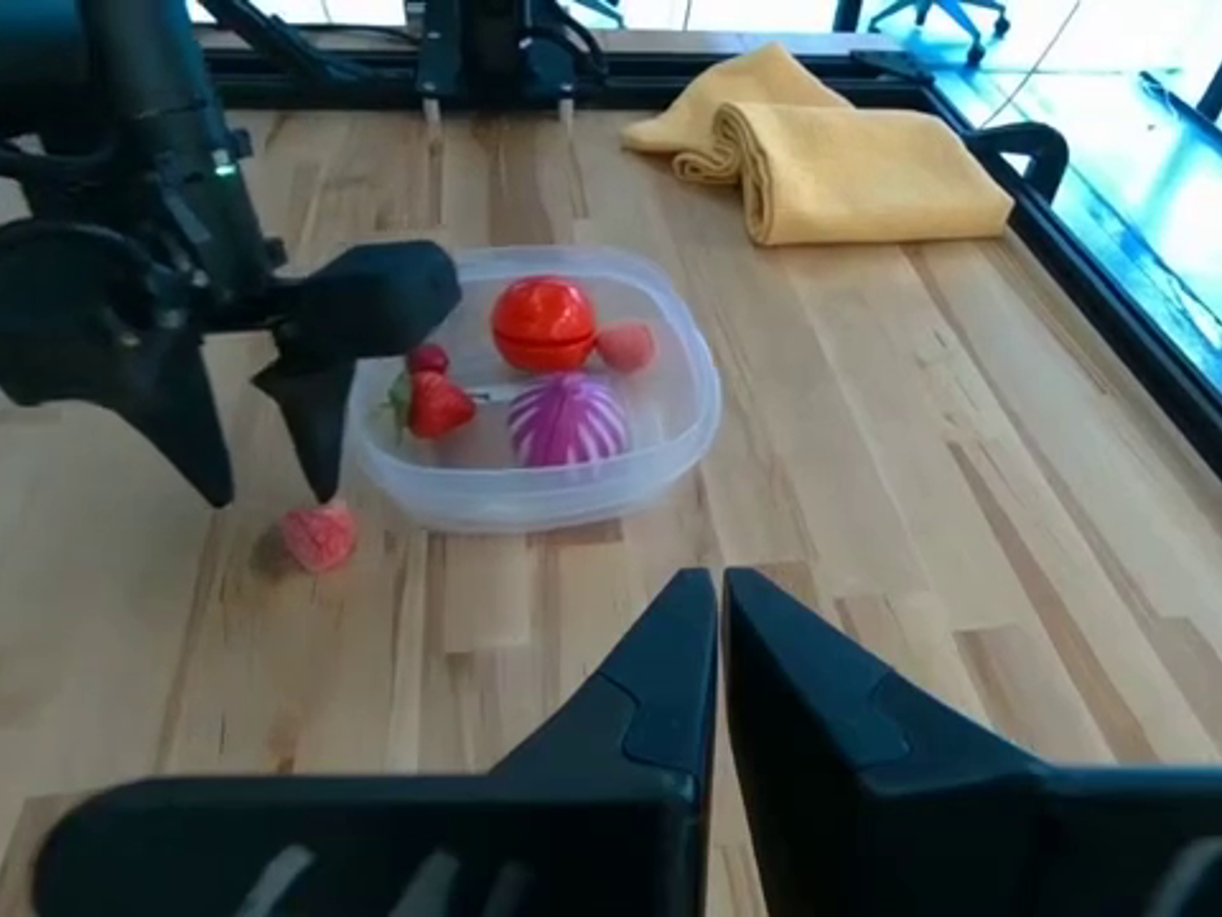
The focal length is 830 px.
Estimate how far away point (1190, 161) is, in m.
2.86
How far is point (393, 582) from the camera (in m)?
0.35
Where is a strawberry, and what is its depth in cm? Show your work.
Pixel: (431, 403)
Endpoints: (398, 382), (454, 426)
Span in pixels = √((454 − 398)² + (426 − 382)²) = 71 px
Actual span ≈ 3.3 cm
Depth = focal length × actual span ÷ span in pixels = 830 × 3.3 ÷ 71 = 38.6 cm
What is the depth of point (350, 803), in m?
0.04
